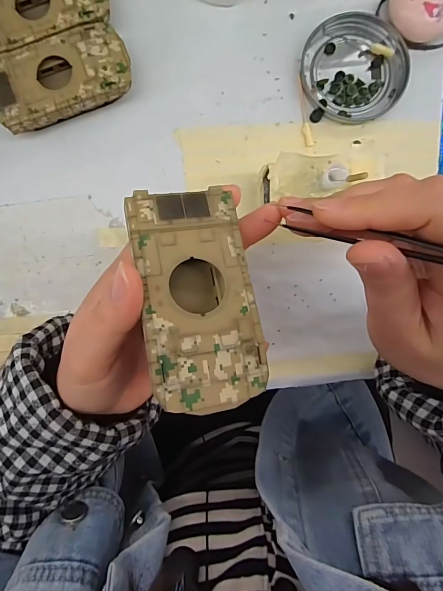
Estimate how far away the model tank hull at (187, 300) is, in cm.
16.7
